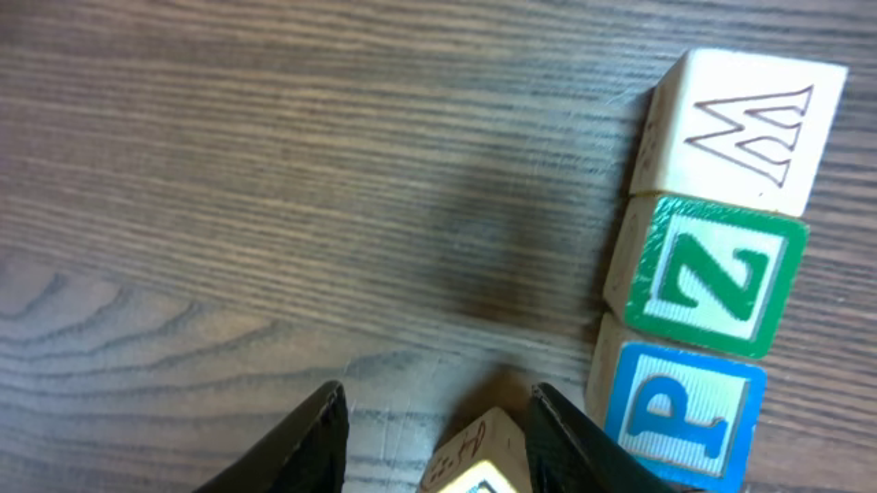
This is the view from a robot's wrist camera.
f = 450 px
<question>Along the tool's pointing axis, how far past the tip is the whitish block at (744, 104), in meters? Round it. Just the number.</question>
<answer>0.02</answer>
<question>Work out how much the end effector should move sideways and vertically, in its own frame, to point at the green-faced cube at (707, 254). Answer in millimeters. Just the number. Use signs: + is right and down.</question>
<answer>(+58, -31)</answer>
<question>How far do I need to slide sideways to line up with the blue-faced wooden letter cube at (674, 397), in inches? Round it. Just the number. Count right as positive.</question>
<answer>+2</answer>
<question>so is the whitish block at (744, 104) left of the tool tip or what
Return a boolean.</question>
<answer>false</answer>
